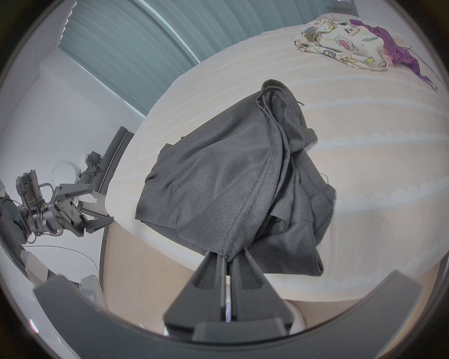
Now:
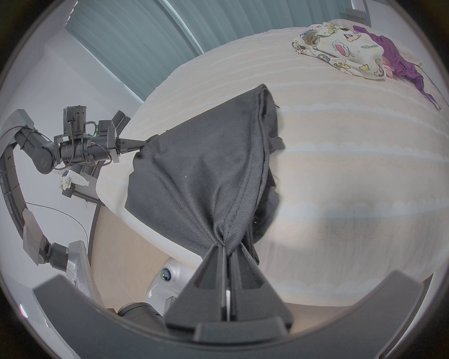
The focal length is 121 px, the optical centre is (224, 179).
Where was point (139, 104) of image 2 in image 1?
[141, 118]
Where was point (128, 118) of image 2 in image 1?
[132, 134]
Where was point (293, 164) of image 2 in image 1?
[334, 159]
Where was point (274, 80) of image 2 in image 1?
[289, 78]
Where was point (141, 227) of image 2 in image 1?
[164, 246]
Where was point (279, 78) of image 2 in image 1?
[293, 77]
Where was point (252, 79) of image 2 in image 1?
[264, 79]
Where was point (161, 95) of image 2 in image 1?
[165, 106]
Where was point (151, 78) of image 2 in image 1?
[151, 92]
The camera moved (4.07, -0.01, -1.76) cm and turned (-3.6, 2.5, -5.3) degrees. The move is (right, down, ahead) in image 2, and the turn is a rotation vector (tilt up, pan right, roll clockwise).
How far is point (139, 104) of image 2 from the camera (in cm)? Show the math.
Same point in image 1: (141, 118)
Lens distortion: too large to triangulate
Estimated depth ≈ 177.1 cm
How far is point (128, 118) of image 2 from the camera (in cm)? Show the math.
Same point in image 1: (132, 134)
Lens distortion: too large to triangulate
Estimated depth ≈ 167.8 cm
